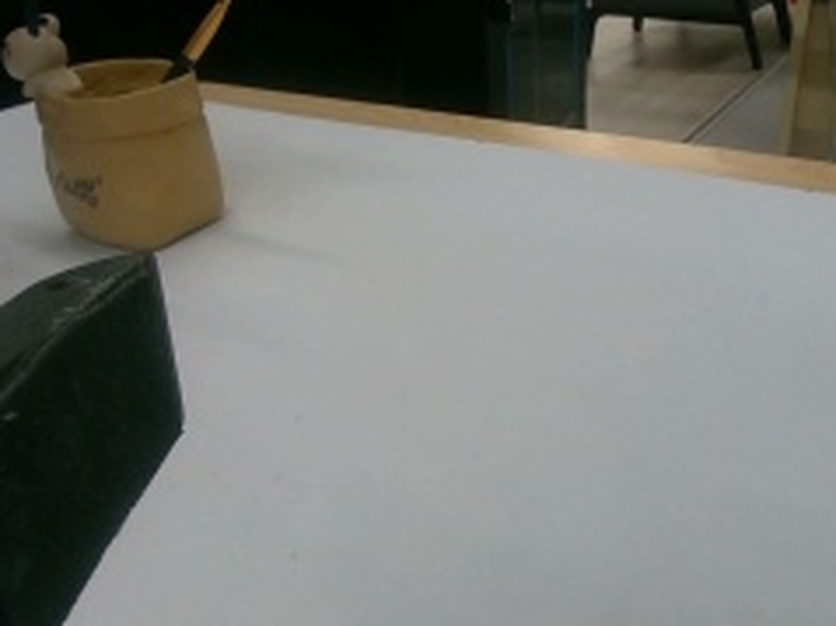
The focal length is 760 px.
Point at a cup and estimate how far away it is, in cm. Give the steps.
Pixel: (127, 138)
Edges: (51, 174), (207, 135)
Apparent span = sqrt((207 - 51)^2 + (174 - 135)^2) = 161 px
Actual span ≈ 7.5 cm
Distance from the camera = focal length * actual span / apparent span = 760 * 7.5 / 161 = 35.4 cm
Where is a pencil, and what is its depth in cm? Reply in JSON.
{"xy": [183, 64], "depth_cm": 36.1}
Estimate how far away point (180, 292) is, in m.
0.34
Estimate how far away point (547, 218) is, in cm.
38.6
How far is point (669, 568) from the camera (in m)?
0.20
